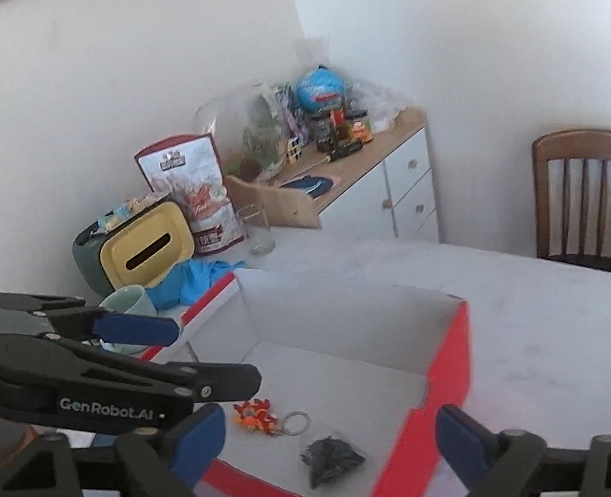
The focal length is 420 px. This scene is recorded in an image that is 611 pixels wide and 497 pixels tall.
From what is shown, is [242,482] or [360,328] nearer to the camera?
[242,482]

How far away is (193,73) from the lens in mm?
972

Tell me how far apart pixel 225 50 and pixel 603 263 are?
1167 mm

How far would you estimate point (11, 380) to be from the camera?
0.111 meters

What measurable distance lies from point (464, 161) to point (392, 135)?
0.248 m

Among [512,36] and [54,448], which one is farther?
[512,36]

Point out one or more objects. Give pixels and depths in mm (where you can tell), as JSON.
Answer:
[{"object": "ring", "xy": [285, 430]}, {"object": "small dark bag", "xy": [334, 457], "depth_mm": 343}]

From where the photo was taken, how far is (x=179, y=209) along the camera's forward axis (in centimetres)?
75.2

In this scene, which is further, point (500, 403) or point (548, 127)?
point (548, 127)

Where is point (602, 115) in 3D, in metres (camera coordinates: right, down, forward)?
(0.759, -0.381, 0.888)

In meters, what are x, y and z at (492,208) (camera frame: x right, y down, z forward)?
(0.569, -0.136, 1.225)

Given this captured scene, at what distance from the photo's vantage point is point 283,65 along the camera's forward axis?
122.4 centimetres

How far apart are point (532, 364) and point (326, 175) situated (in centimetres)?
65.4

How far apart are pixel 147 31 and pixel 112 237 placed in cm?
52.2

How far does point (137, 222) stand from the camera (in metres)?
0.691

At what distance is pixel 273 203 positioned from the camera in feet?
2.762

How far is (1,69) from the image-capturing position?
603 millimetres

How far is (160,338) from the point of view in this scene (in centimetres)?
23.9
